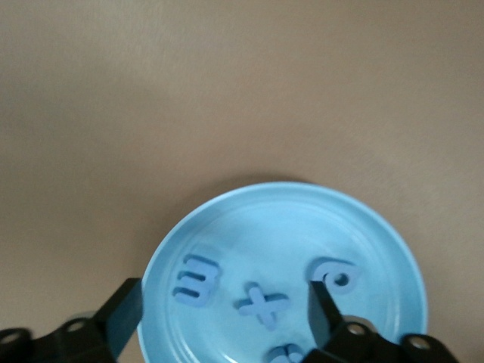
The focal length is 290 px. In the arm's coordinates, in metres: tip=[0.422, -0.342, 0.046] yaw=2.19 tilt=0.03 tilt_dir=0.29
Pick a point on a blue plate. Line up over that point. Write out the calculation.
Blue plate: pixel (225, 279)
Spot straight below the gripper: (230, 261)
Offset right in the picture ≈ -0.004 m
Offset up in the picture ≈ -0.014 m
Picture right, in the arm's axes = (cos(yaw), sin(yaw)) = (cos(2.19), sin(2.19)) = (-0.580, 0.814)
Picture up, in the arm's axes = (-sin(yaw), cos(yaw)) = (-0.814, -0.580)
Move = offset right × picture right + offset up × picture up = -0.004 × (-0.580, 0.814) + (-0.014) × (-0.814, -0.580) = (0.014, 0.005) m
Target = tip + move = (0.422, -0.342) + (0.014, 0.005) = (0.436, -0.337) m
Distance to move = √(0.014² + 0.005²) = 0.015 m
Lined up before the move (within 0.02 m)? 0.015 < 0.02, so yes
